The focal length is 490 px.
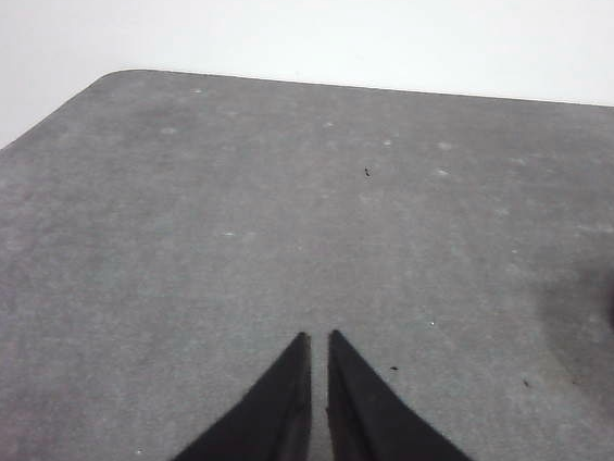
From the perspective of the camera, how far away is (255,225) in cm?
38.7

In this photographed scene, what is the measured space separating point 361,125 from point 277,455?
535mm

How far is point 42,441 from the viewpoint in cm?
22.6

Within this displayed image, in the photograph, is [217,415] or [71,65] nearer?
[217,415]

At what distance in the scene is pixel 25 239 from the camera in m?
0.352

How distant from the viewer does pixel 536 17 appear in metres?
0.654

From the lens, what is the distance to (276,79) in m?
0.710

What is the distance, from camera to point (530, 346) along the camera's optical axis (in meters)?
0.293

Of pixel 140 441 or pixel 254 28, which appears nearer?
pixel 140 441

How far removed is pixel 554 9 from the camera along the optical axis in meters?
0.647

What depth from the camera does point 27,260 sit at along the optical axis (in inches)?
13.13

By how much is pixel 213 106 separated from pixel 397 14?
0.901 feet

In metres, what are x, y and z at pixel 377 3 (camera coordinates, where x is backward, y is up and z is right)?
(-0.649, 0.299, 0.093)

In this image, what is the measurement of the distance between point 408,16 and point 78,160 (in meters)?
0.453

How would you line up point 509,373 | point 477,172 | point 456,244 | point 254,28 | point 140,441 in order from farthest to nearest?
point 254,28, point 477,172, point 456,244, point 509,373, point 140,441

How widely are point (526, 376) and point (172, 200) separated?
0.955 ft

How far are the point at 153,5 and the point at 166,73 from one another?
88 mm

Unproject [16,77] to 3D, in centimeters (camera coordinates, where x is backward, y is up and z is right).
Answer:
(-70.8, 21.5, -40.8)

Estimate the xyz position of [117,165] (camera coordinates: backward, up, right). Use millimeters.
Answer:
(-456, 59, -172)

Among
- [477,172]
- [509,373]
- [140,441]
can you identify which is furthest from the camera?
[477,172]

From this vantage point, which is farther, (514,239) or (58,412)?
(514,239)

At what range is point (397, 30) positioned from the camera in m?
0.666

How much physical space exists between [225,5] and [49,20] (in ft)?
0.775
